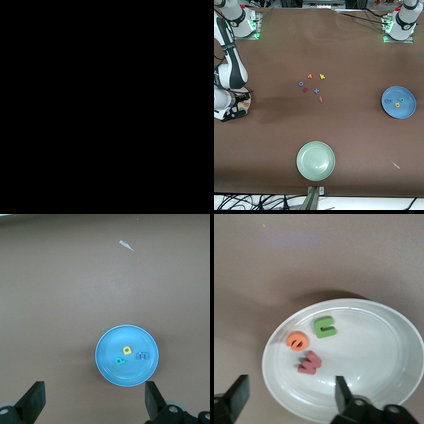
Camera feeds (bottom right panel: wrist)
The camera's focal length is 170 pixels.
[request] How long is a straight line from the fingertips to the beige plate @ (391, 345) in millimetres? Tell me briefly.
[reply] roughly 132 millimeters
